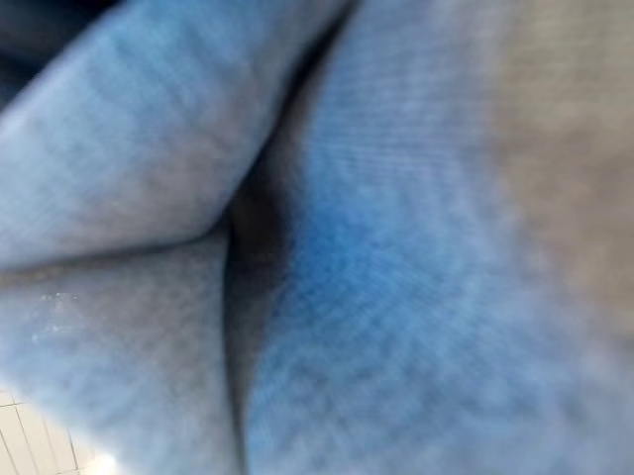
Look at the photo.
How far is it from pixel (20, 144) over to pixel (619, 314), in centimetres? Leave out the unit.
6.9
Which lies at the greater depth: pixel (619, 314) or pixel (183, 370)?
pixel (183, 370)
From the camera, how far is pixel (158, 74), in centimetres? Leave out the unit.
4.0
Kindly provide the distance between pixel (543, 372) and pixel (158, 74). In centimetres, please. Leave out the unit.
5.7
